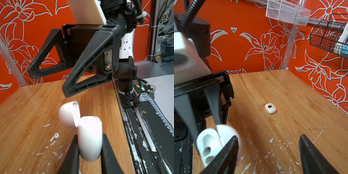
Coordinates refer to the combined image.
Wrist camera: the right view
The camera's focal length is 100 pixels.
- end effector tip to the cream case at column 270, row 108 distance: 0.36 meters
